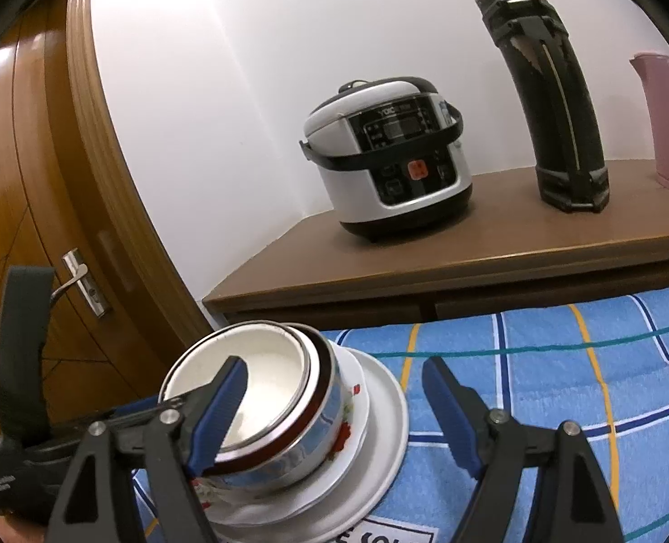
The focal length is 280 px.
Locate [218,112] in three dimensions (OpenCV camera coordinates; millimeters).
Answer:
(-263, -369, 520)

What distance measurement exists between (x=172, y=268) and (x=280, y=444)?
1.280ft

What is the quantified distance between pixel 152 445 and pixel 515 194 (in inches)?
18.83

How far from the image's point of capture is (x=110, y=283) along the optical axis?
44.7cm

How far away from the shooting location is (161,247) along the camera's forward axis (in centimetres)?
38.7

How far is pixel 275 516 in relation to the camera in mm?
101

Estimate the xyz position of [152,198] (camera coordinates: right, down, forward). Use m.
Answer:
(-0.304, -0.126, 0.380)

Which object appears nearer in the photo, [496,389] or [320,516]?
[320,516]

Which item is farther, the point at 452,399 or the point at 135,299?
the point at 135,299

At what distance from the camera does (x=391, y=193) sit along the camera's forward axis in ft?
1.01

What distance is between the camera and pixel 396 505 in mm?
114

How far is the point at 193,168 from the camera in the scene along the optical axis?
0.46 m

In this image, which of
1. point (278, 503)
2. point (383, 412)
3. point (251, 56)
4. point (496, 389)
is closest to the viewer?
point (278, 503)

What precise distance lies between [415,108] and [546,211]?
0.669 ft

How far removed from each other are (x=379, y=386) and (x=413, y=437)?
0.06 meters

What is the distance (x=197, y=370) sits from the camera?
6.79 inches

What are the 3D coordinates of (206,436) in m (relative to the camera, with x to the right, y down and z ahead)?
(-0.041, 0.052, 0.070)

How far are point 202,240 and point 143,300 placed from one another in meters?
0.16

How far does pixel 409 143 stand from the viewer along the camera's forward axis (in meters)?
0.28

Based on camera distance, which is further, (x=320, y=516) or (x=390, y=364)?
(x=390, y=364)

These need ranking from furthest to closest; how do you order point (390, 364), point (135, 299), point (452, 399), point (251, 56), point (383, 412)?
point (251, 56), point (135, 299), point (390, 364), point (383, 412), point (452, 399)

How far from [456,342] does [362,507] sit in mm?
153

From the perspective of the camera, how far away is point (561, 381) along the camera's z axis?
0.13m
